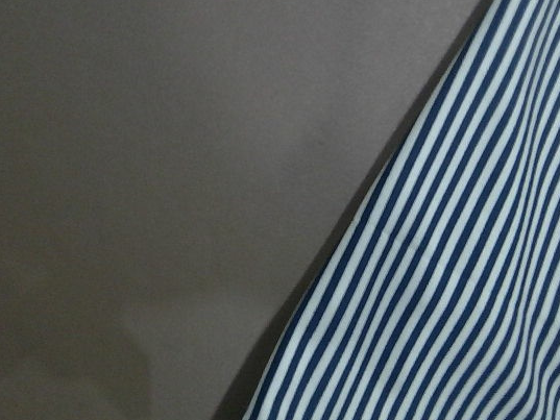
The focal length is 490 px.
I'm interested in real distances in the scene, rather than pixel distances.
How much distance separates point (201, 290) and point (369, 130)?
8.2 cm

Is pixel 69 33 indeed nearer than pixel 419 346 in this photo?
Yes

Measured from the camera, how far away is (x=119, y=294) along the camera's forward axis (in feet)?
0.536

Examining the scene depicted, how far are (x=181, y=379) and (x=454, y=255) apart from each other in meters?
0.108

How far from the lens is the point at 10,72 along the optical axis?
0.152 meters

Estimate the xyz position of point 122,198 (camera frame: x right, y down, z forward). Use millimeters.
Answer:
(-52, -4, 161)

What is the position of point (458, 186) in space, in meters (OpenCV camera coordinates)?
(0.066, -0.009, 0.180)

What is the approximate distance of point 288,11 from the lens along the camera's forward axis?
0.548ft

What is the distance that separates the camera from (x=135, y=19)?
6.22 inches

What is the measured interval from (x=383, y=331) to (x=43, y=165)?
130 millimetres

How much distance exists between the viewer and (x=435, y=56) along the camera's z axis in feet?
0.585

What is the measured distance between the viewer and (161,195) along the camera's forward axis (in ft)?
0.537

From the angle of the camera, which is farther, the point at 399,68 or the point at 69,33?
the point at 399,68

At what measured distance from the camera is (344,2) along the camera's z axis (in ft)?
0.560

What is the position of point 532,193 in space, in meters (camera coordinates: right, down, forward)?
(0.097, -0.006, 0.186)

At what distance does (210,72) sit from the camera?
164 mm

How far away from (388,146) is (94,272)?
112 mm

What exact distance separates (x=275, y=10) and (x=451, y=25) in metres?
0.066

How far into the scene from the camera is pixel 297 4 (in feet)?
0.550

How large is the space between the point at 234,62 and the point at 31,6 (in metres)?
0.066
